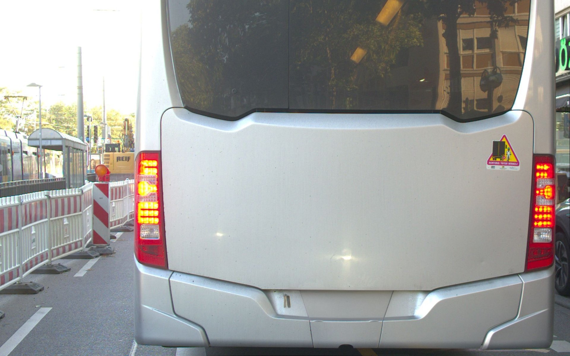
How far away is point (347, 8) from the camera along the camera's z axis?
5.86 metres

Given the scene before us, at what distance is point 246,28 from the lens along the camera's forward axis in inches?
231

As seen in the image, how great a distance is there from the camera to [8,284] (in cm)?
1082

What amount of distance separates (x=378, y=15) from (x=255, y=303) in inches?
70.1

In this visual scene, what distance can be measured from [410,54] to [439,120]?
1.35ft

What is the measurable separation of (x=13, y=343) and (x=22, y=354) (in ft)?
2.21

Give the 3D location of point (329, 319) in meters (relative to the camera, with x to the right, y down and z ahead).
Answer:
(0.27, 0.83, 5.82)

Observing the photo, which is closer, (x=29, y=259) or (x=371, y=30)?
(x=371, y=30)

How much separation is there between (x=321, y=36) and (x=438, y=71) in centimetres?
70

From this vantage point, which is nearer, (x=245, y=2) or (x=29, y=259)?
(x=245, y=2)

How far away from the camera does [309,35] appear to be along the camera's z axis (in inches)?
231

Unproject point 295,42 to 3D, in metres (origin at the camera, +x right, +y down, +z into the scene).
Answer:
(0.07, -0.76, 5.86)

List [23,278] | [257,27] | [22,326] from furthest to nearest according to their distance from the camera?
1. [23,278]
2. [22,326]
3. [257,27]

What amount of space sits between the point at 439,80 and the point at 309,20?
82 cm

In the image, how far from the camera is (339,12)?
5799mm

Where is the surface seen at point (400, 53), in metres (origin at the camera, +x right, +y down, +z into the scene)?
(0.67, -0.69, 5.86)

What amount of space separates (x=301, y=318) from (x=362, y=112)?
1.24m

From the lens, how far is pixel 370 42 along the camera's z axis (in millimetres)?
5886

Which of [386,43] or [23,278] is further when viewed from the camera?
[23,278]

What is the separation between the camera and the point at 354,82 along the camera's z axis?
19.2ft

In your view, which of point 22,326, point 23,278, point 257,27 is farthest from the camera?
point 23,278

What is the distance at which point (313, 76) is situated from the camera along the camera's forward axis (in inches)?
230

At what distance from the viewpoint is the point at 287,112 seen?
5884 millimetres
